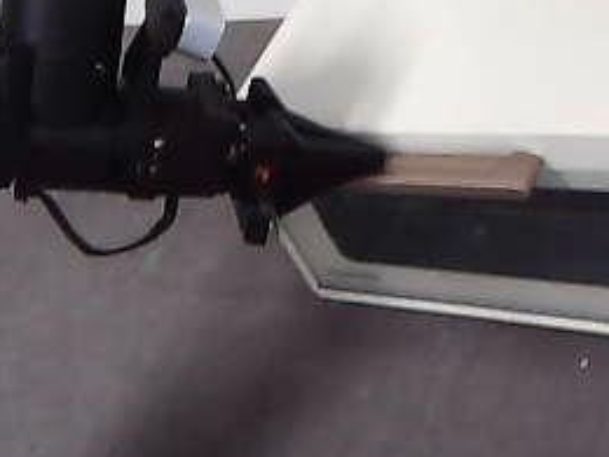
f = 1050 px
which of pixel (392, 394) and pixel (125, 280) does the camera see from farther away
pixel (125, 280)
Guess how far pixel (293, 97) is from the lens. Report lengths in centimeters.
66.2
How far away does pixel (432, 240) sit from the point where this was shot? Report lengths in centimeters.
68.4
